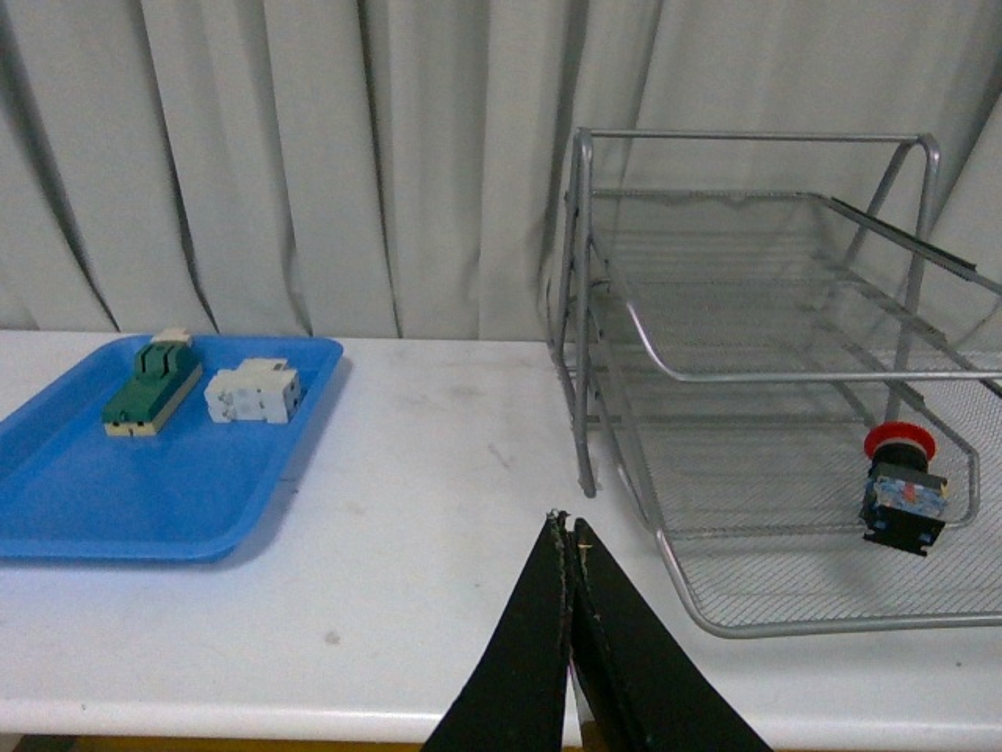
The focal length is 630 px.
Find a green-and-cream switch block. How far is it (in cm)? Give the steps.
Location: (151, 387)
Opposite edges: (113, 436), (188, 340)
Apparent size = sqrt((188 - 113)^2 + (436 - 340)^2) = 122 px
True size ≈ 11.6 cm
Distance = focal length * true size / apparent size = 630 * 11.6 / 122 = 59.9 cm
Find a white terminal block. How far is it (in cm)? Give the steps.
Location: (254, 394)
Opposite edges: (205, 389), (299, 391)
Apparent size = sqrt((299 - 205)^2 + (391 - 389)^2) = 94 px
True size ≈ 8.1 cm
Distance = focal length * true size / apparent size = 630 * 8.1 / 94 = 54.3 cm
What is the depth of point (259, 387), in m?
0.559
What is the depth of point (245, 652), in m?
0.379
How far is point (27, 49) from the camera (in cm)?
55.7
